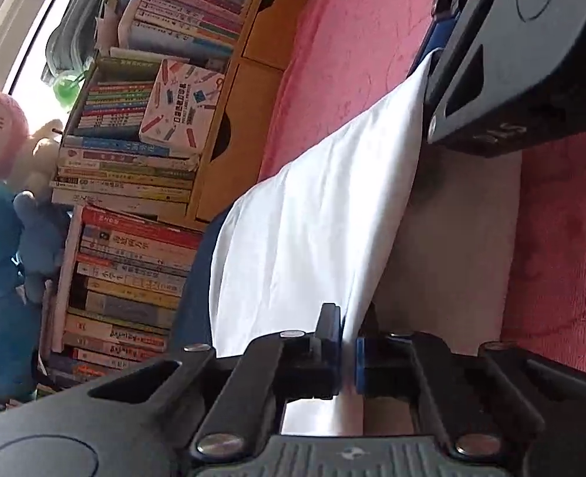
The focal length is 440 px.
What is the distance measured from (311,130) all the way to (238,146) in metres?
0.17

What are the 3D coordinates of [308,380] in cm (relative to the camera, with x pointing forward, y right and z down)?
(10.3, 0.3, 3.5)

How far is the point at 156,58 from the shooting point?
0.60 metres

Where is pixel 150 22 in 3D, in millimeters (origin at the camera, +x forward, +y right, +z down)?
(571, -220, -311)

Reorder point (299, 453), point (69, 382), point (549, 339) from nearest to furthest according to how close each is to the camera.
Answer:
point (299, 453)
point (549, 339)
point (69, 382)

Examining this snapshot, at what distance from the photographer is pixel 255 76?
0.59 meters

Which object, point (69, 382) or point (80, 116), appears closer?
point (69, 382)

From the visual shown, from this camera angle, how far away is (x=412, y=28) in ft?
0.88

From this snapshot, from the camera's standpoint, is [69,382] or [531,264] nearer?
[531,264]

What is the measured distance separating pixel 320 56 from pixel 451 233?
1.287ft

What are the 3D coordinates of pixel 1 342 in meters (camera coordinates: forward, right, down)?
(0.470, -0.384, 0.138)

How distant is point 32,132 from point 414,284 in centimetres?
68.3

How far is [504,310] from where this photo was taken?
142 millimetres

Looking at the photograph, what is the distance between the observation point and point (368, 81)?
0.32 metres

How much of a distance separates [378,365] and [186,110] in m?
0.53

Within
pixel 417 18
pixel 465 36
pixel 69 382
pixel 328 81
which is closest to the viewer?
pixel 465 36

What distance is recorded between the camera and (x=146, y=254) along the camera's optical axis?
56.8 centimetres

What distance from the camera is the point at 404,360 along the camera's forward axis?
101mm

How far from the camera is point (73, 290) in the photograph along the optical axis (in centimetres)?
53.7

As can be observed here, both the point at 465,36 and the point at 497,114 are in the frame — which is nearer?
the point at 497,114

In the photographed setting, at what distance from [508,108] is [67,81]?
0.72 meters

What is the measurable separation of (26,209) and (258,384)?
1.834 ft

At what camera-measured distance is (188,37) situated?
0.59 metres
